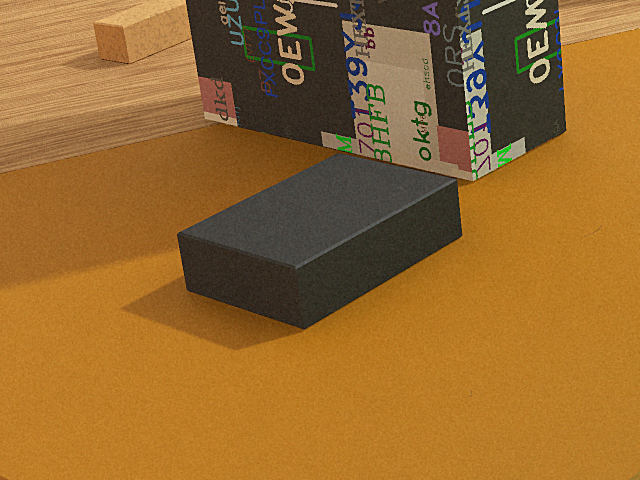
### distance from camera to the point at (540, 7)?
A. 37 inches B. 17 inches C. 25 inches D. 11 inches
C.

### How far away from the viewer does the box @ (320, 238) sit?
A. 21 inches B. 10 inches
A.

### Estimate depth: the point at (102, 449).
A. 18 inches B. 87 inches C. 40 inches D. 8 inches
A.

### Give the depth of the point at (105, 310) relative to the camera.
A. 13 inches B. 22 inches
B.

### Work out how far the point at (110, 51) is from the camera's viewpoint.
A. 49 inches B. 33 inches C. 72 inches D. 106 inches
B.

### Is the point at (580, 60) further away from the camera than the point at (478, 100)?
A. No B. Yes
B.

### Along the viewing direction, how far away is the point at (425, 112)?
A. 49 inches B. 25 inches C. 35 inches
B.

### How far is the box @ (320, 238) away from the point at (478, 100)?
A. 7 inches B. 5 inches C. 10 inches
B.

